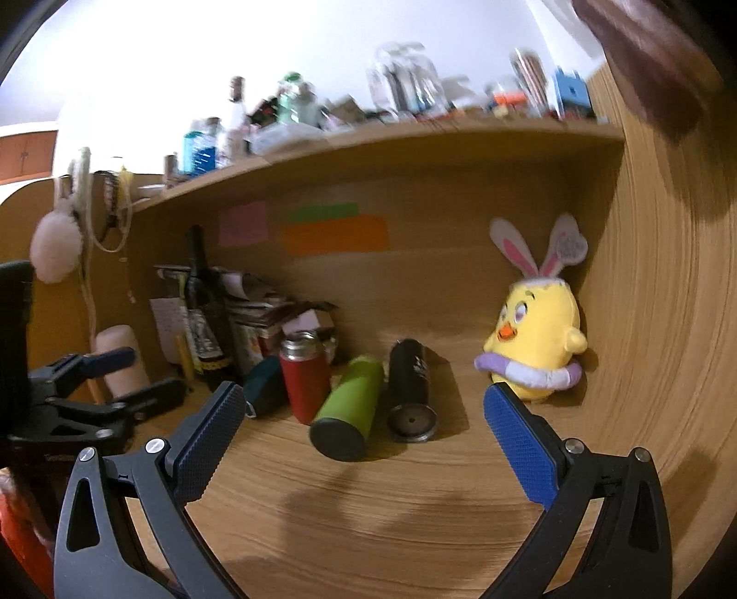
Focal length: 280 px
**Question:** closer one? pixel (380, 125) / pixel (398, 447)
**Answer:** pixel (380, 125)

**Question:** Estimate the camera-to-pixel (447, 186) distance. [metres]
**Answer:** 0.433

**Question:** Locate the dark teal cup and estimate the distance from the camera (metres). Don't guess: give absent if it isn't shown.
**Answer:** (262, 385), 0.385 meters

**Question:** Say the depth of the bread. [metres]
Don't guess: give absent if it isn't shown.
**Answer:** absent

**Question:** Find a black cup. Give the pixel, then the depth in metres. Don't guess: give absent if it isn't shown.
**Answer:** (409, 378), 0.362 meters

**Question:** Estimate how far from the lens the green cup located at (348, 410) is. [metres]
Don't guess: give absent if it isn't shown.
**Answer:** 0.309

